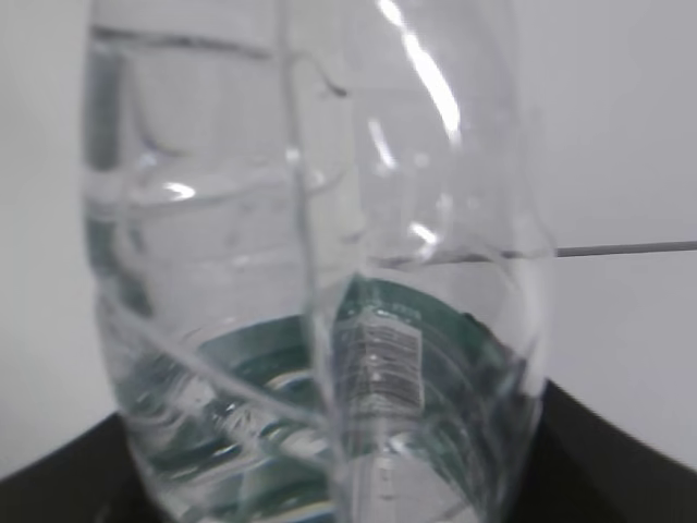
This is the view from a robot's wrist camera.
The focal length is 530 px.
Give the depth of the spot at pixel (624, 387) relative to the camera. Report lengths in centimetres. about 28.2 centimetres
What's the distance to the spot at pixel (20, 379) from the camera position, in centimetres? about 24.8 centimetres
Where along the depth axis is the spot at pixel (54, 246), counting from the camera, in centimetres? about 28.3 centimetres
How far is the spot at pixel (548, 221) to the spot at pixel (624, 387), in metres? about 0.095 metres
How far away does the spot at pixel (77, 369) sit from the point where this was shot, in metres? about 0.293 metres
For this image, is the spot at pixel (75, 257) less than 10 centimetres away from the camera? no
